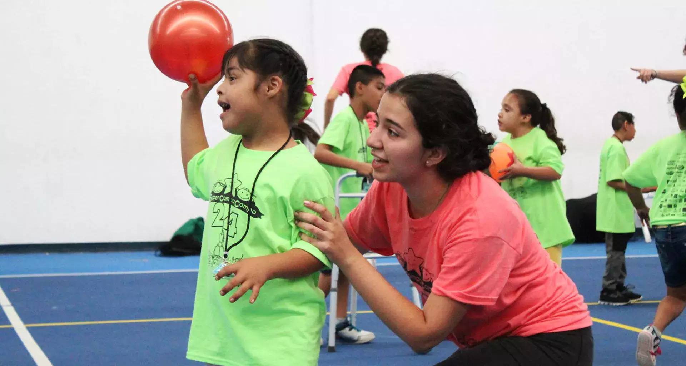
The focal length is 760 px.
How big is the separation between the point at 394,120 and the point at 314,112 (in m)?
7.28

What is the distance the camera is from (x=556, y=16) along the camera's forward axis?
984cm

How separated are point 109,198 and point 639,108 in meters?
6.76

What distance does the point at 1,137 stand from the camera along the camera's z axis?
8.34m

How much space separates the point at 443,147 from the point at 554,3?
8559 millimetres

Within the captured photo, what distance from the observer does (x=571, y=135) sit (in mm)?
9883

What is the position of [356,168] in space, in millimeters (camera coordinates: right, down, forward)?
(78, -84, 4320)

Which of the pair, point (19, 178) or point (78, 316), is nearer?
point (78, 316)

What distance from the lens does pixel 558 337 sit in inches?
80.0

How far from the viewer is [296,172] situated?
7.11 ft

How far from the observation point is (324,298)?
2230 millimetres

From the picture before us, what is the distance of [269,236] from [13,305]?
4.13 metres

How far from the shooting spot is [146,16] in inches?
338

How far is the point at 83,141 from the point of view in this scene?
8.59 m

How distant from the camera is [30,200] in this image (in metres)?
8.48

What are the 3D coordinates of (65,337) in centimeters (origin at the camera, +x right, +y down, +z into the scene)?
(-165, 92, 453)

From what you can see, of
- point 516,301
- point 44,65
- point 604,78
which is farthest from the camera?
point 604,78

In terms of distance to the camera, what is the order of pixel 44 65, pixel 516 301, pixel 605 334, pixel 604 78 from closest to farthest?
pixel 516 301 → pixel 605 334 → pixel 44 65 → pixel 604 78

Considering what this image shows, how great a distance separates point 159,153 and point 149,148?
13 cm

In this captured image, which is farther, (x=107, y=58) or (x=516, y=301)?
(x=107, y=58)

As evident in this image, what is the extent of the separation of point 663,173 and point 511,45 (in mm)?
6027

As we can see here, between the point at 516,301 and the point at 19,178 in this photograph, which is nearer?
the point at 516,301

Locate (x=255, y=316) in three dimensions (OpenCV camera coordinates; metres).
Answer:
(-0.24, 0.37, 2.14)
